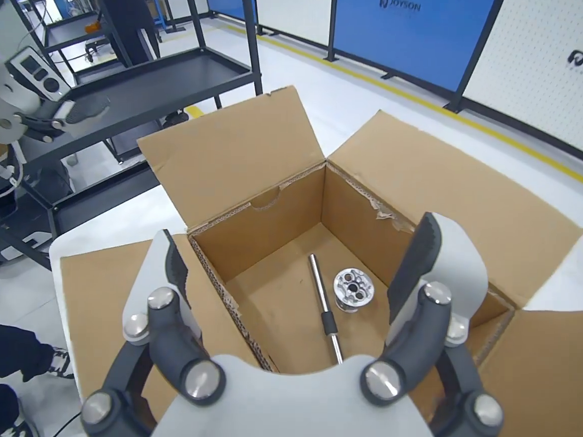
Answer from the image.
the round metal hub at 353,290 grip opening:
60 mm
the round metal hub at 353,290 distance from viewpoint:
355 mm
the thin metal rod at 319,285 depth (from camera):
397 mm
